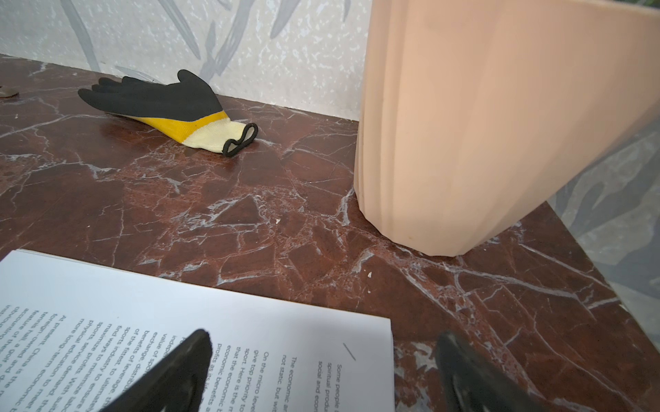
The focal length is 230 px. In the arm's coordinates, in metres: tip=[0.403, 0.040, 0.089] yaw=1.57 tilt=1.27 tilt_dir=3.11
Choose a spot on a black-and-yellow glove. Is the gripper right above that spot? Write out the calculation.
Black-and-yellow glove: at (179, 107)
Spot straight below the gripper: (310, 386)
Offset right in the image ≈ -0.187 m
Offset up in the image ≈ 0.268 m
Image right, in the arm's axes = (cos(yaw), sin(yaw)) = (cos(1.57), sin(1.57)) = (0.001, 1.000)
Image up, in the arm's axes = (-sin(yaw), cos(yaw)) = (-1.000, 0.001)
Move = offset right × image right + offset up × image up = -0.187 × (0.001, 1.000) + 0.268 × (-1.000, 0.001) = (-0.268, -0.187) m
Goal = tip + move = (0.403, 0.040) + (-0.268, -0.187) = (0.135, -0.147) m
Length of the move = √((-0.268)² + (-0.187)²) = 0.327 m
Lined up (within 0.02 m)? 0.327 ≥ 0.02, so no
